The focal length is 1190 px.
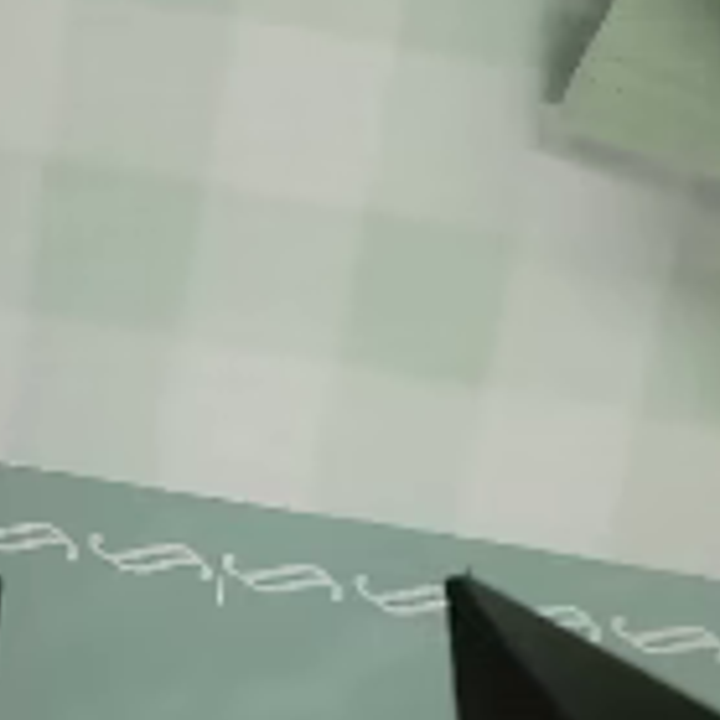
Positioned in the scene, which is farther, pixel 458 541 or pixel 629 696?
pixel 458 541

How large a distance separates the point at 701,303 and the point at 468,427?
0.07 m

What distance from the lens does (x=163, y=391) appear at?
306mm

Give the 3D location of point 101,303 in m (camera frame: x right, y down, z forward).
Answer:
(-0.066, -0.015, 0.299)

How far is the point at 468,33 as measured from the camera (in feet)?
0.98

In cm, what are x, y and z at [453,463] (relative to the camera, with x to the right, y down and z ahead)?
(2.5, 2.8, 32.2)

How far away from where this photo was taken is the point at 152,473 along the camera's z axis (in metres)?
0.31

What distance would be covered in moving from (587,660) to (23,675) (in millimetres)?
202

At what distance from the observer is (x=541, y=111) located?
305 mm

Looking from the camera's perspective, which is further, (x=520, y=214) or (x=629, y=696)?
(x=520, y=214)

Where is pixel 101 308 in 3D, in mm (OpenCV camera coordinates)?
(-66, -13, 299)

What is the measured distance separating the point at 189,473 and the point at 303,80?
0.346ft

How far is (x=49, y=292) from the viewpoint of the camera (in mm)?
296

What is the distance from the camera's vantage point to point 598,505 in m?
0.33

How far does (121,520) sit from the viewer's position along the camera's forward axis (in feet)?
1.02

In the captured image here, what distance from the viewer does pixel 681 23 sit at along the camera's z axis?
30.4 centimetres

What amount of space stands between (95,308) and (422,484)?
9.9 cm

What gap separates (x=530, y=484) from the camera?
1.071 ft

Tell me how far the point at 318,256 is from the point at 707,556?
136 millimetres

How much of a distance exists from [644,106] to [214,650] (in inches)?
7.08

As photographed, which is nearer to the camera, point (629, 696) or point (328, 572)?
point (629, 696)
